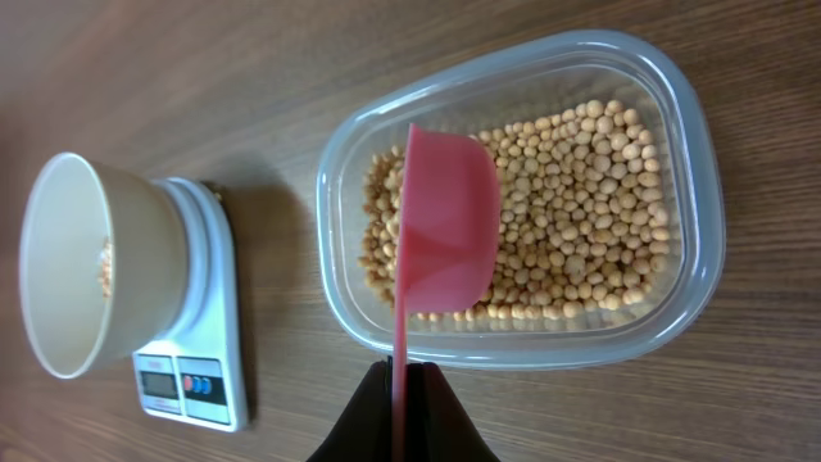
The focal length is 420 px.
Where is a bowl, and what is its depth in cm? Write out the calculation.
Pixel: (126, 216)
Edge pixels: (103, 166), (103, 365)
Size in pixels = 365 - 166 = 199 px
Actual size ≈ 13.8 cm
Distance from the camera = focal length · actual size / size in pixels = 420 · 13.8 / 199 = 29.1 cm
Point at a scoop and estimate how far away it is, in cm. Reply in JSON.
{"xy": [449, 223], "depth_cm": 13.6}
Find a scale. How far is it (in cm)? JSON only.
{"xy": [189, 361], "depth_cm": 35.5}
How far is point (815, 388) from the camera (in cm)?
16.1
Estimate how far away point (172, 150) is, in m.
0.42
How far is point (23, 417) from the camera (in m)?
0.63
